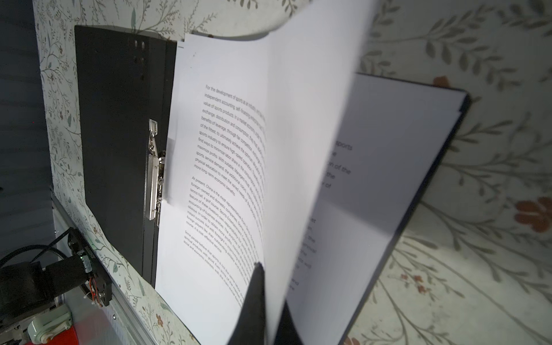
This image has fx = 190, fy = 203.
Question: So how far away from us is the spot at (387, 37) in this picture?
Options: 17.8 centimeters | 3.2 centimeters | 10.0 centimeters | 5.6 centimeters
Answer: 10.0 centimeters

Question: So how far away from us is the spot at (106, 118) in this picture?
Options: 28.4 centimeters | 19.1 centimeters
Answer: 28.4 centimeters

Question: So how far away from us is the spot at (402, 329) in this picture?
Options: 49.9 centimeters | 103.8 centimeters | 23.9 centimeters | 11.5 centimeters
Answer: 11.5 centimeters

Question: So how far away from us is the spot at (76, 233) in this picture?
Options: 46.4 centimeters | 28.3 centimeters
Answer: 46.4 centimeters

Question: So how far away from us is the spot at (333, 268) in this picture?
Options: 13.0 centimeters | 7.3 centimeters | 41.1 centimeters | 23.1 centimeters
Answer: 13.0 centimeters

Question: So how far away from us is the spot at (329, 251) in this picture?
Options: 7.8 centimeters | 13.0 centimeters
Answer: 13.0 centimeters

